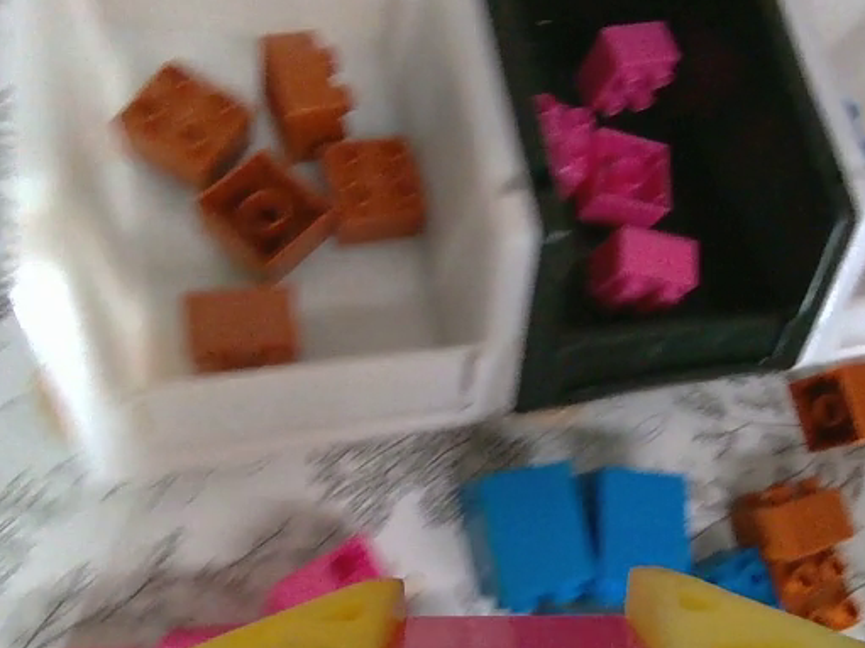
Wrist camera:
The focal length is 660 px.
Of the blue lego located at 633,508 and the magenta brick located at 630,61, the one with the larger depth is the magenta brick.
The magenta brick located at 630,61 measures 35 mm across.
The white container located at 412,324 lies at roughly 242 mm from the camera.
